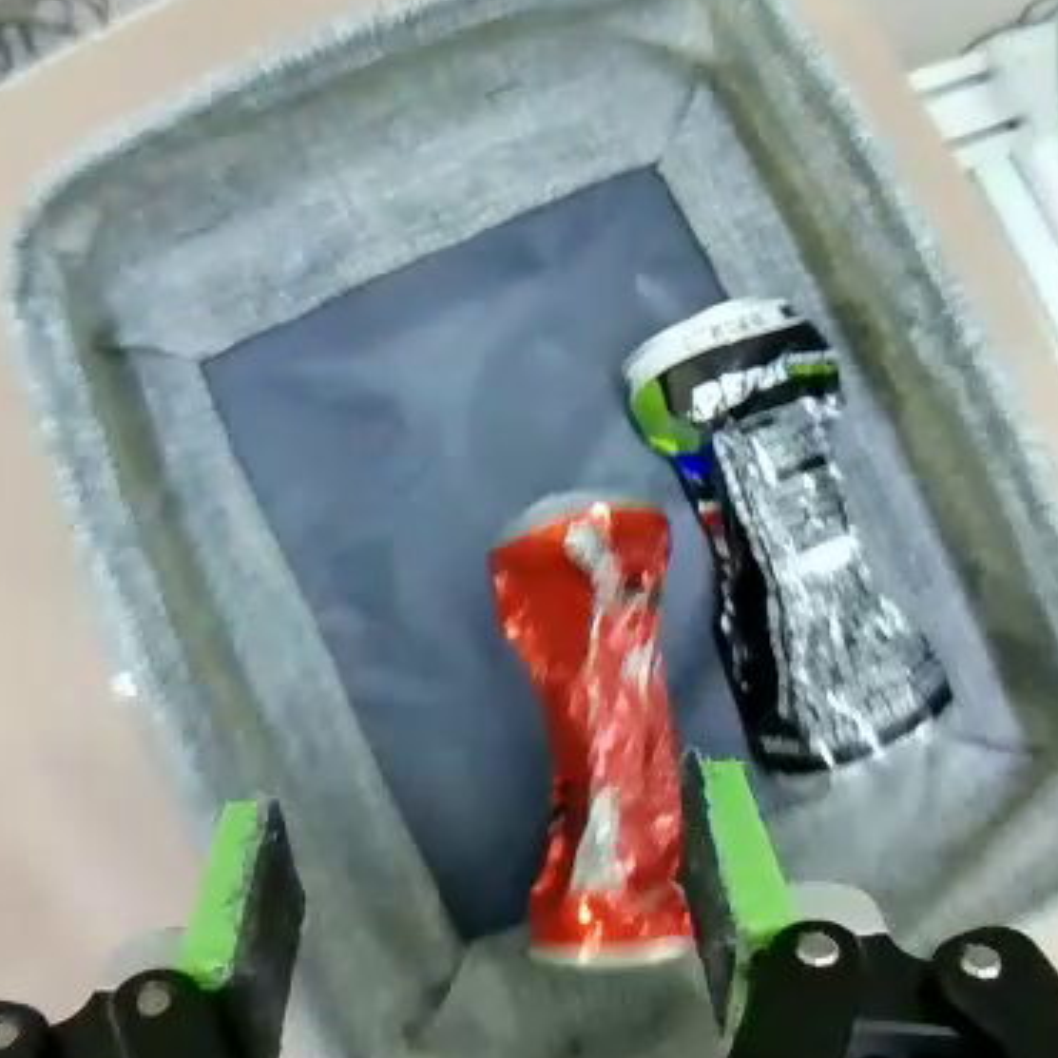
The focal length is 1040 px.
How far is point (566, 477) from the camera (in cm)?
30.9
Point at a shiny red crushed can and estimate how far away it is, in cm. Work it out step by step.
Location: (583, 563)
Edges: (577, 499), (603, 966)
Span in pixels = sqrt((603 - 577)^2 + (966 - 499)^2) = 468 px
Actual span ≈ 12.1 cm
Depth = focal length * actual span / span in pixels = 1040 * 12.1 / 468 = 26.9 cm
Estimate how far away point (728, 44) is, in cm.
27.0
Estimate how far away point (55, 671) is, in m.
0.327
